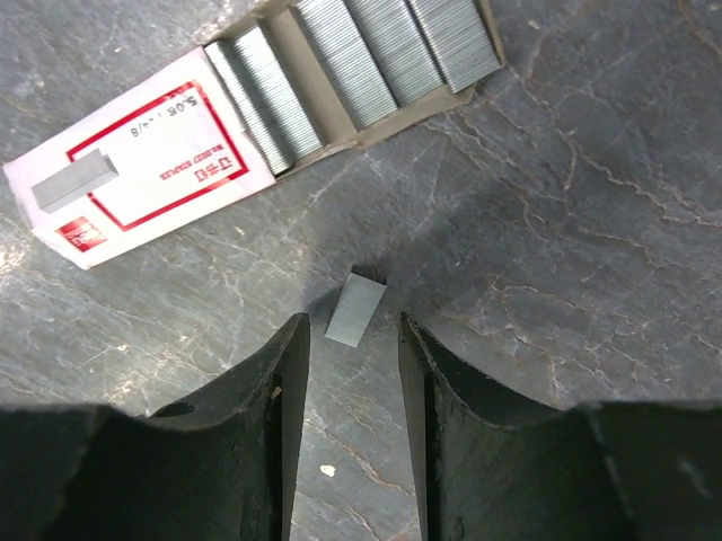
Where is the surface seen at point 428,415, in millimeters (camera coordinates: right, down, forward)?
(14, 30, 92)

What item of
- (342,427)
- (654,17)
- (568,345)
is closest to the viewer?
(654,17)

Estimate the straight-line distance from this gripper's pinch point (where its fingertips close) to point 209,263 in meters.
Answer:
0.05

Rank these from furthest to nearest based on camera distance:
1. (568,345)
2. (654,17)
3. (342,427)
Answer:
(342,427) → (568,345) → (654,17)

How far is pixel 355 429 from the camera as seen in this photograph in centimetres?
17.8

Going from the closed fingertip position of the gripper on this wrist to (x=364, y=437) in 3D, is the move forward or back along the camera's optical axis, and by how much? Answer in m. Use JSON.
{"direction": "forward", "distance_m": 0.030}

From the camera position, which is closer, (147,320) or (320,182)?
(320,182)

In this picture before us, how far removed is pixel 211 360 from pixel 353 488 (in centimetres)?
8.7

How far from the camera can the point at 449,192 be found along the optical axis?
0.430 ft

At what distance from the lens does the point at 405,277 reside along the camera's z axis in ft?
0.48

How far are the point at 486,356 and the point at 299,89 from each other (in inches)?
4.22

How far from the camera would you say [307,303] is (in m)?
0.15

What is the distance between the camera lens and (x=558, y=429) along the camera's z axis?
0.133ft

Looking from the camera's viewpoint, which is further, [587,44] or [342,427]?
[342,427]

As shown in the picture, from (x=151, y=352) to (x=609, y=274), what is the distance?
0.17 meters

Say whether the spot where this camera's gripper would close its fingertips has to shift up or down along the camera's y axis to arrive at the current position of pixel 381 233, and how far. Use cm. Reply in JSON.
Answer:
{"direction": "up", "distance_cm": 3.0}

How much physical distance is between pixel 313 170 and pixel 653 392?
0.468 ft

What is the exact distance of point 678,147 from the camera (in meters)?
0.12

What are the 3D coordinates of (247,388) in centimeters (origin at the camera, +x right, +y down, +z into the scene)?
(-2.2, 2.3, 8.7)

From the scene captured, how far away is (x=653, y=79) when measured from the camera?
11.3 centimetres

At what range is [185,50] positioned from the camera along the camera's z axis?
0.394 feet

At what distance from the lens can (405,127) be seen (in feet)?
0.41

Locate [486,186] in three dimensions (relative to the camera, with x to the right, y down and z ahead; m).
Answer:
(0.038, -0.025, 0.129)

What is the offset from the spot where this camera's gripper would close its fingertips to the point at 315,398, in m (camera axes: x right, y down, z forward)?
(-0.015, 0.032, 0.023)

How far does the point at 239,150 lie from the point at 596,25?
0.10 m

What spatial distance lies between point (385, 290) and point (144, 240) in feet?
0.25

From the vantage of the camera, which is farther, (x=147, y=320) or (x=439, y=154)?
(x=147, y=320)
